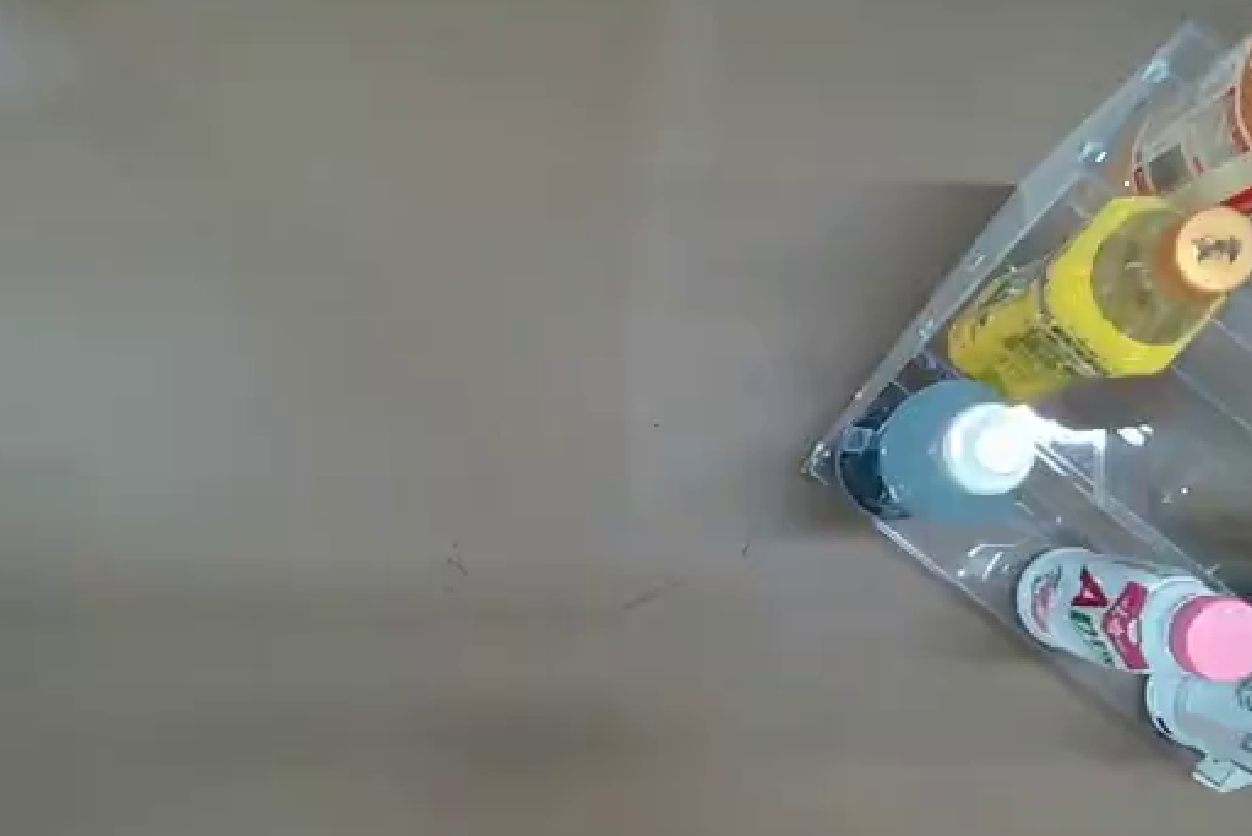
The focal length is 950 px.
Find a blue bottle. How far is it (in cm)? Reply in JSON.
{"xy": [944, 454], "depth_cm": 41.0}
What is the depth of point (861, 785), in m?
0.642
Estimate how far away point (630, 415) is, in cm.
62.1
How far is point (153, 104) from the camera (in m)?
0.601
